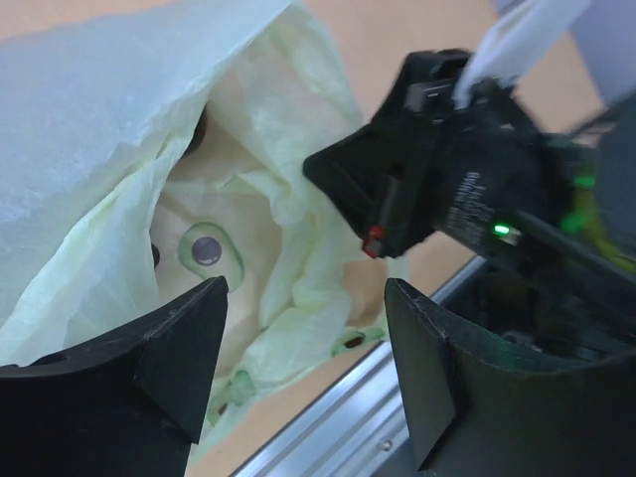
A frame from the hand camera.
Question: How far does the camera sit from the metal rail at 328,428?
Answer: 33.5 centimeters from the camera.

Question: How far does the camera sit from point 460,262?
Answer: 38.3 centimeters from the camera.

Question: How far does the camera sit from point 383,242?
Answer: 20.0 centimeters from the camera.

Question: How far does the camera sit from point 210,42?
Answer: 19.4 centimeters from the camera.

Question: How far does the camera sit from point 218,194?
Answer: 30.1 centimeters from the camera.

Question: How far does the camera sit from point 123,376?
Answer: 7.3 centimeters from the camera.

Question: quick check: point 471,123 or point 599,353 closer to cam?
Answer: Point 471,123 is in front.

